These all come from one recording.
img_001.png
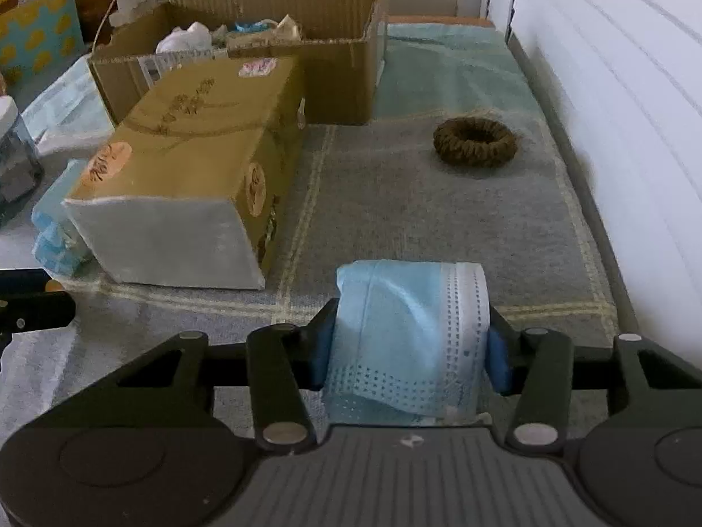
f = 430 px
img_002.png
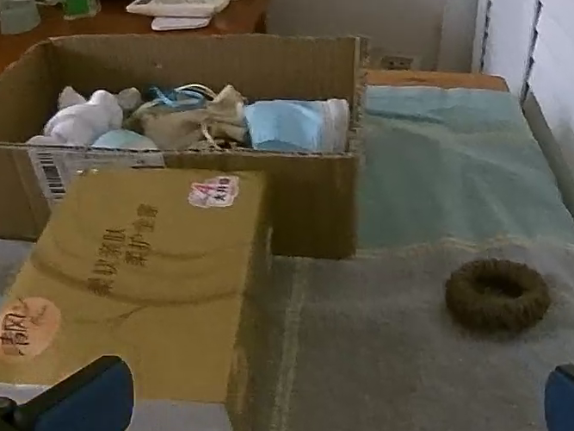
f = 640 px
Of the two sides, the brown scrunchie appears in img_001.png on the right.
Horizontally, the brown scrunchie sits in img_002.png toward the right.
